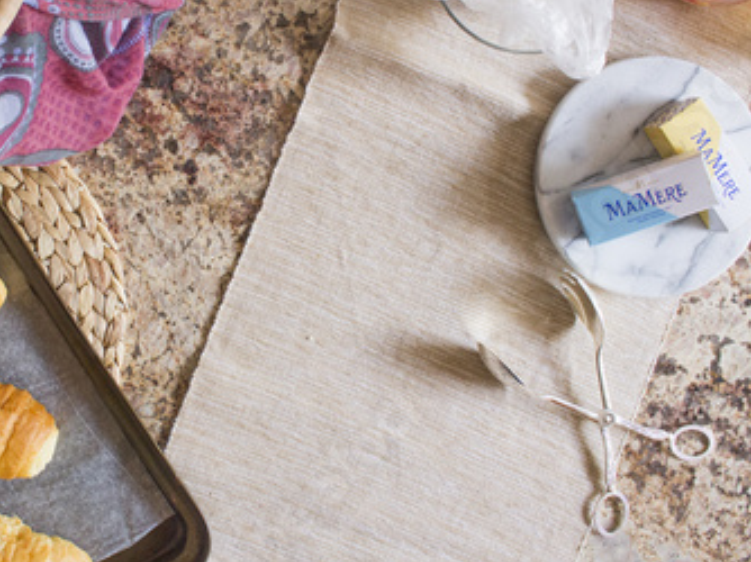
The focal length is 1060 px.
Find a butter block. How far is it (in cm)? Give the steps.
Pixel: (644, 198)
Opposite edges: (578, 216), (709, 176)
Apparent size = √((709 − 578)² + (216 − 176)²) = 137 px
True size ≈ 10.0 cm
Distance = focal length × true size ÷ apparent size = 1060 × 10.0 ÷ 137 = 77.4 cm
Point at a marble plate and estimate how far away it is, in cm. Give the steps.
Pixel: (626, 144)
Opposite edges: (630, 59), (648, 295)
Apparent size = √((648 − 630)² + (295 − 59)²) = 237 px
True size ≈ 18.2 cm
Distance = focal length × true size ÷ apparent size = 1060 × 18.2 ÷ 237 = 81.4 cm
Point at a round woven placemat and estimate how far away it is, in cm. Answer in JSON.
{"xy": [32, 216], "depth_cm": 77.8}
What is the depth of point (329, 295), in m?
0.83
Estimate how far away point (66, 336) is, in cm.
77.9
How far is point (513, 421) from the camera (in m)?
0.83
